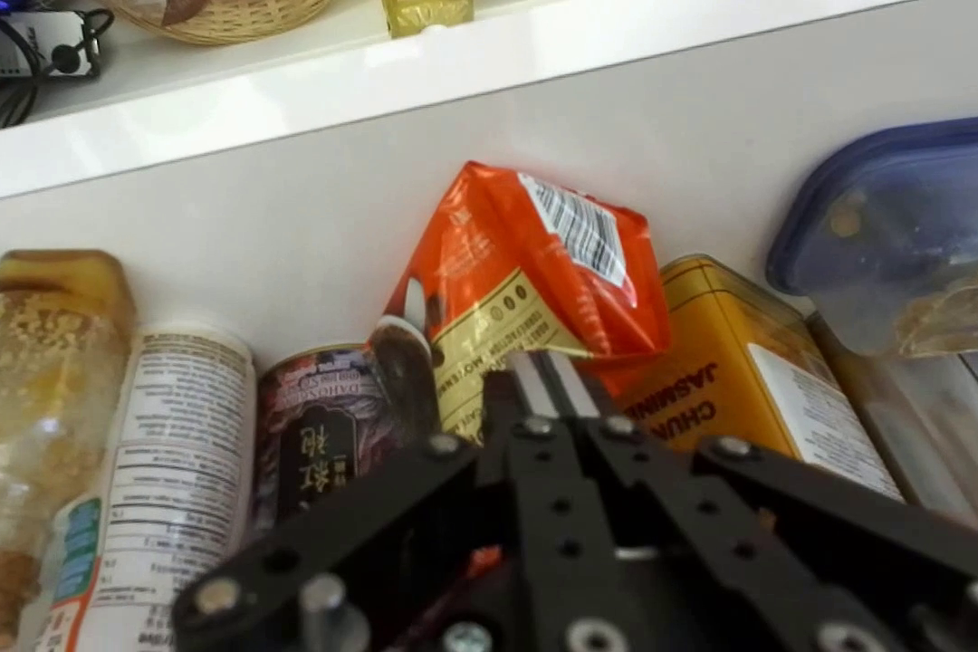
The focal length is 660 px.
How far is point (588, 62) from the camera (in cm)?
18.7
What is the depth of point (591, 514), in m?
0.10
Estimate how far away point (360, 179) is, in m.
0.21
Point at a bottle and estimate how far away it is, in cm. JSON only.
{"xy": [23, 417], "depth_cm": 19.1}
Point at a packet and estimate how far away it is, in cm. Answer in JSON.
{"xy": [531, 274], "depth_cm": 19.8}
